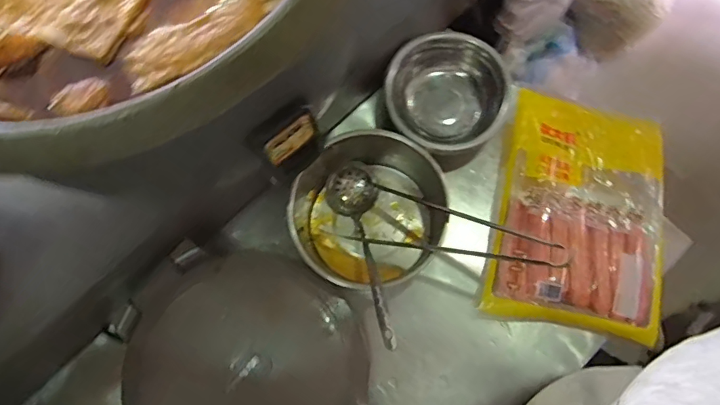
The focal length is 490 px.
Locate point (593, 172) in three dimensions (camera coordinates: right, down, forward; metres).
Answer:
(0.310, -0.040, 0.635)

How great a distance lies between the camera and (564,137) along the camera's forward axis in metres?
0.646

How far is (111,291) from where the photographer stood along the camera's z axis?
60.9 centimetres

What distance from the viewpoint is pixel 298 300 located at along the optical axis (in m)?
0.587

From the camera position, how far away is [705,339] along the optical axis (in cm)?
29.4

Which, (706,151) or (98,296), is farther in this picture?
(706,151)

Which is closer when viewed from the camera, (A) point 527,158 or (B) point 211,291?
(B) point 211,291

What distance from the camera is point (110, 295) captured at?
61.0 centimetres

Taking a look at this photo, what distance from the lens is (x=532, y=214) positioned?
2.061 ft

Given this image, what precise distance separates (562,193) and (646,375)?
38.3cm

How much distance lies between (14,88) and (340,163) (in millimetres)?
401

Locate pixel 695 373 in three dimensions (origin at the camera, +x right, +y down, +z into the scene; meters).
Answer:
(0.192, 0.098, 0.271)

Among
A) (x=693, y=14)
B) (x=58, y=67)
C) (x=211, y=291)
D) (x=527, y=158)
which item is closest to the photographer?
(x=58, y=67)

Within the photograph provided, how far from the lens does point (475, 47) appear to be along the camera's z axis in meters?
0.652

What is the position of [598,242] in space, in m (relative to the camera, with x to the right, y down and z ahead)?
(0.308, 0.052, 0.619)

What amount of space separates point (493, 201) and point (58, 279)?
21.49 inches

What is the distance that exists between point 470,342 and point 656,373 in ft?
1.246

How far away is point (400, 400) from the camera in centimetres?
62.3

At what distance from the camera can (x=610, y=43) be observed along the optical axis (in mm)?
1396

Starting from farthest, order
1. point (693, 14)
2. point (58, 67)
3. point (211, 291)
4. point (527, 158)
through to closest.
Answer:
1. point (693, 14)
2. point (527, 158)
3. point (211, 291)
4. point (58, 67)

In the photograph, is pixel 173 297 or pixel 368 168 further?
pixel 368 168

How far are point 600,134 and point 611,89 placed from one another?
0.968m

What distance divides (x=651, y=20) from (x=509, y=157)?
101.1 centimetres
